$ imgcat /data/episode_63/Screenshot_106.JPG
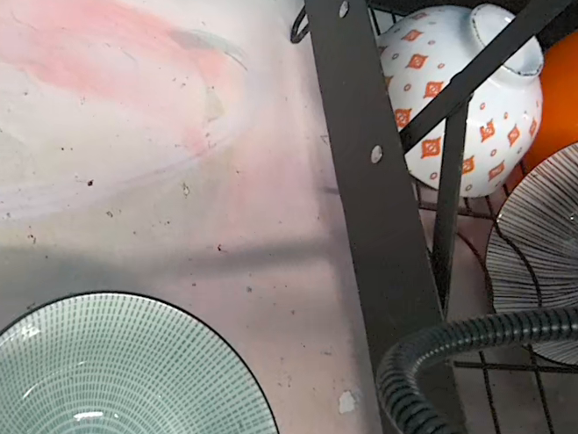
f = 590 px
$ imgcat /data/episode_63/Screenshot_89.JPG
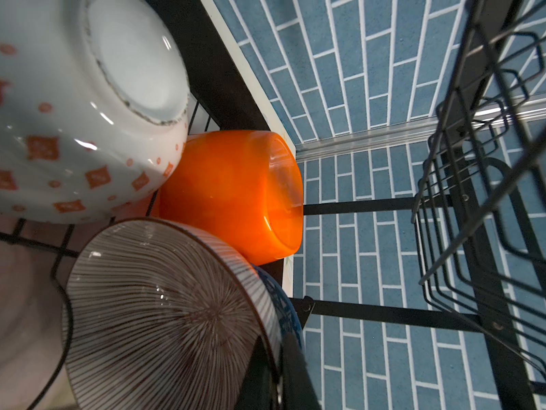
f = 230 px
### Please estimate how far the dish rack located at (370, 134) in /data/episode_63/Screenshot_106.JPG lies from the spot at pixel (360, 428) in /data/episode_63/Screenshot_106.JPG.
approximately 141 millimeters

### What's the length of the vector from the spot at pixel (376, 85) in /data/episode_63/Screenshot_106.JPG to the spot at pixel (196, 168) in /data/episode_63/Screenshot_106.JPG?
approximately 103 millimeters

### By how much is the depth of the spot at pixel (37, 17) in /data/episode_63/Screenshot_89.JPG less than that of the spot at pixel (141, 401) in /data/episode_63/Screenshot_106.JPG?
143 millimeters

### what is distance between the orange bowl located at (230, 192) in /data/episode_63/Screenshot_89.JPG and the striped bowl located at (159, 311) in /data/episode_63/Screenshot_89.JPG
approximately 77 millimeters

